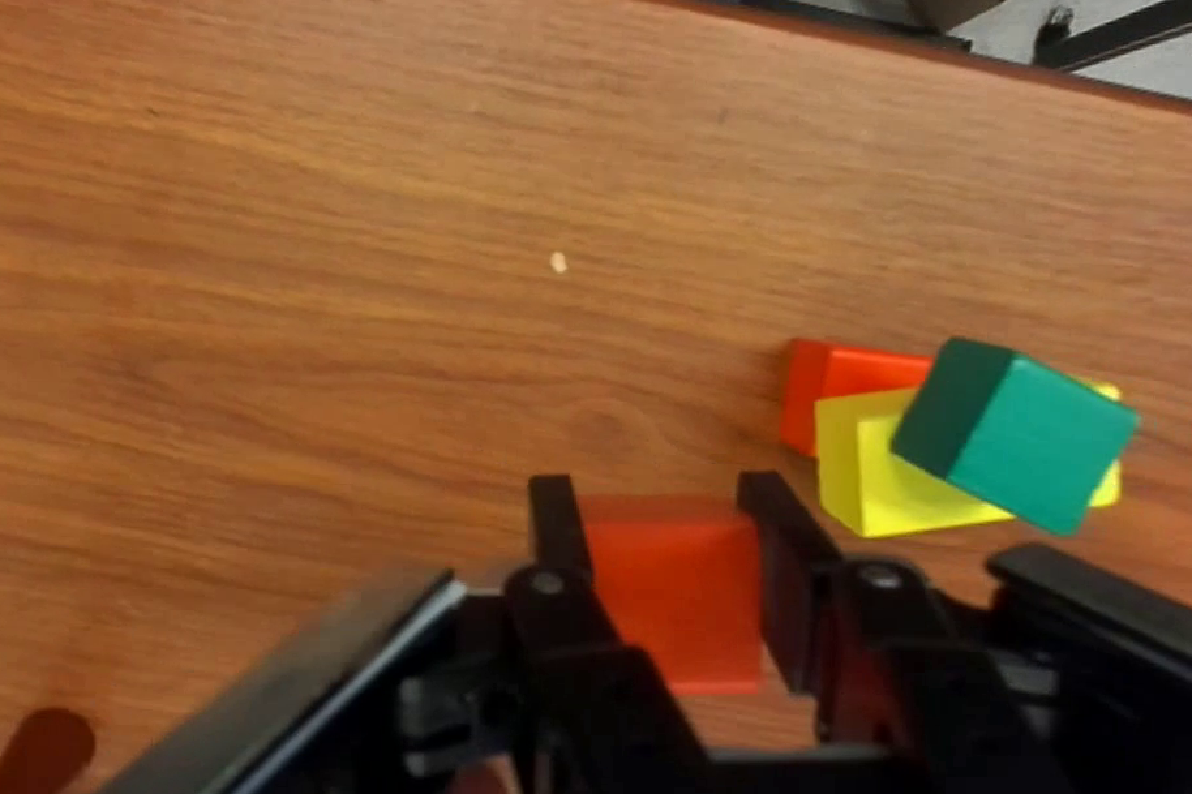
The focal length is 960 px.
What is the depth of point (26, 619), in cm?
29.7
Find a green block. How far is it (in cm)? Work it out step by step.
Pixel: (1041, 438)
Endpoints: (981, 500), (1048, 366)
Apparent size = √((1048 − 981)² + (500 − 366)²) = 150 px
Real size ≈ 2.8 cm
Distance from the camera = focal length × real size / apparent size = 960 × 2.8 / 150 = 17.9 cm
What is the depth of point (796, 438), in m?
0.27
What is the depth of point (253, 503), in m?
0.29
